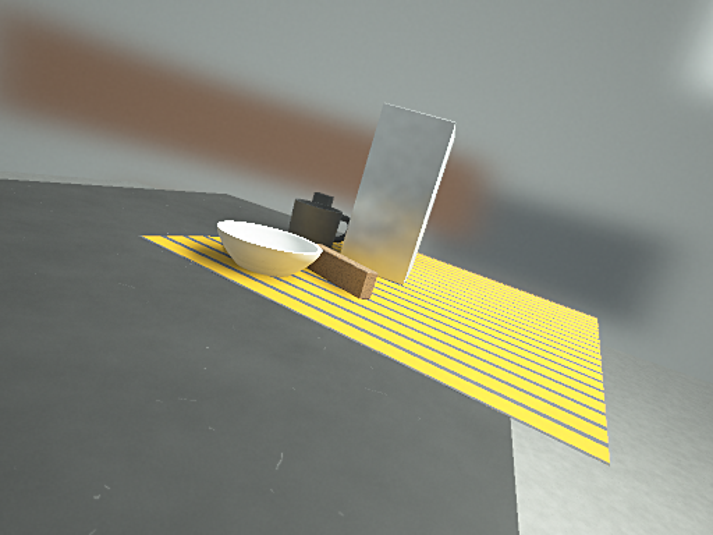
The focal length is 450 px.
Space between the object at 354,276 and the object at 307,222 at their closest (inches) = 4.2
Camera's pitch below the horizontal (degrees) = 12
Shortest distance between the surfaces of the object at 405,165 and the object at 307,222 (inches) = 0.5
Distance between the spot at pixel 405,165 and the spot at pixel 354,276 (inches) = 7.0
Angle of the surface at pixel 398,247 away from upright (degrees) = 0
